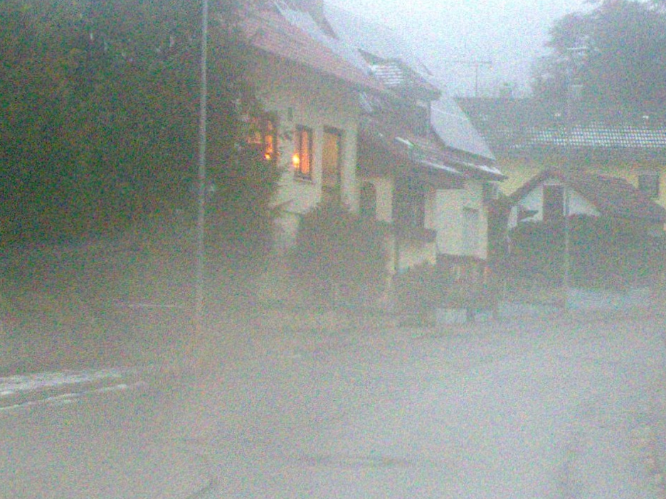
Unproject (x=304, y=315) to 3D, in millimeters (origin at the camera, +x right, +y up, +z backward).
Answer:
(-632, -1447, -54248)

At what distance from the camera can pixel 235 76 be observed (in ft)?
152

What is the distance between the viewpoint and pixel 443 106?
68334 millimetres

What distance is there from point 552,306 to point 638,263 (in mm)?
9467

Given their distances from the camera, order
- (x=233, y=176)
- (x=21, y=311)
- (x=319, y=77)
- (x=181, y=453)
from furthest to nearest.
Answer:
(x=319, y=77) → (x=233, y=176) → (x=21, y=311) → (x=181, y=453)

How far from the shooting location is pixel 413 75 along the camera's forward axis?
68926 mm

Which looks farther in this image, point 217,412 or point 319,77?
point 319,77

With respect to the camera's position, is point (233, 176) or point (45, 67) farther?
point (233, 176)

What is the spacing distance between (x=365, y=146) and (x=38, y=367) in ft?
103

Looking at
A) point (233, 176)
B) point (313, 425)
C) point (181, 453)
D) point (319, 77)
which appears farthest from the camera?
point (319, 77)

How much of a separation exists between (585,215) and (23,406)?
52.2 metres

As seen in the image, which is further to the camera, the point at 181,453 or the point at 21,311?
the point at 21,311

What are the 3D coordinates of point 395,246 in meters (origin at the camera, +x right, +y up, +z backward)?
(1.48, 0.08, -57.71)

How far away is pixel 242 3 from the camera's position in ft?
151

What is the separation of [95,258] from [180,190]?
8.41m

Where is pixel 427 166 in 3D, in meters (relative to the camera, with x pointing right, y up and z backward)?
(2.42, 2.12, -62.81)

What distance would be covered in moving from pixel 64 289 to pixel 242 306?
9.68 m

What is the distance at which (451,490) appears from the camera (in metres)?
16.4

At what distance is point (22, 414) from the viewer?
23751 mm

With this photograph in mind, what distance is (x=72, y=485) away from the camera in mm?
16190

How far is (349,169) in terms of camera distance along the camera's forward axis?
6286cm

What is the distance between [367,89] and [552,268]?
14.1 metres

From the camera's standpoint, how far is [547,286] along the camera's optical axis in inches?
2917
